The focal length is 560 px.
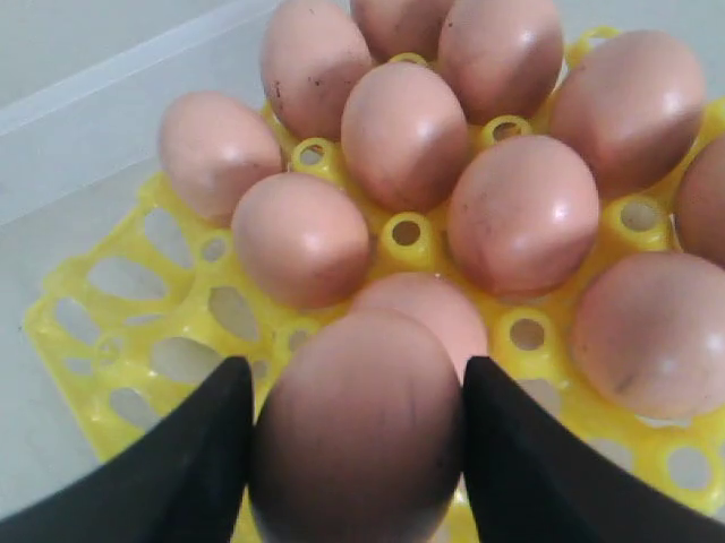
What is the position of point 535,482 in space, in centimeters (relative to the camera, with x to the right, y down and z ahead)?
(2.4, 3.2, 7.7)

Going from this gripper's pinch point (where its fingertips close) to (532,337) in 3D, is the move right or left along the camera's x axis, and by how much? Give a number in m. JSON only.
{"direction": "right", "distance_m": 0.050}

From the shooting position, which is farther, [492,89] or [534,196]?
[492,89]

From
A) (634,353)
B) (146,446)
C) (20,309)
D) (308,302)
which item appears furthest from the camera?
(20,309)

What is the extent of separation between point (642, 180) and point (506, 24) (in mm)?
64

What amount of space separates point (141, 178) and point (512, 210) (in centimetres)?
20.1

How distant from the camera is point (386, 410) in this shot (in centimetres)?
9.7

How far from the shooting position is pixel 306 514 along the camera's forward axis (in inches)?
3.69

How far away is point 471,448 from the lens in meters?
0.107

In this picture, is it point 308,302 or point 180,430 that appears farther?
point 308,302

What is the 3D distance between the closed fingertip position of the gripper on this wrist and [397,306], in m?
0.033

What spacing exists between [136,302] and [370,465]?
0.149 m

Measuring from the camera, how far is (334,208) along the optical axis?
16.6 centimetres

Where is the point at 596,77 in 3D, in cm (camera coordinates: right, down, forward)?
(6.9, -5.0, 16.5)

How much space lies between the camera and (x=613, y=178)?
0.167 meters

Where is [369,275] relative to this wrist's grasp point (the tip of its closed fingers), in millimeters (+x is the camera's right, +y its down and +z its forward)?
(3, -24, 58)

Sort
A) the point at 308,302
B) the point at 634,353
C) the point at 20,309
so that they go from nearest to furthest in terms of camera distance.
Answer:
the point at 634,353 → the point at 308,302 → the point at 20,309

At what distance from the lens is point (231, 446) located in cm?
10.0

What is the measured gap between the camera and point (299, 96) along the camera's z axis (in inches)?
7.83

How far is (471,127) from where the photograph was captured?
0.198 m

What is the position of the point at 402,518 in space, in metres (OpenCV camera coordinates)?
(0.007, 0.045, 0.093)

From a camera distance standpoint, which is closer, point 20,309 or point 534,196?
point 534,196

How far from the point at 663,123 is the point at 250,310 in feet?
0.455

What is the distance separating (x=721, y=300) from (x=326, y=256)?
99 millimetres

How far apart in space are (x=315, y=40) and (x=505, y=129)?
7.2 centimetres

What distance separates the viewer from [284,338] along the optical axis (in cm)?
17.1

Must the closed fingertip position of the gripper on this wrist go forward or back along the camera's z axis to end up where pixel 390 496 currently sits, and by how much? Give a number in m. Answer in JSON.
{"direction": "back", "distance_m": 0.027}
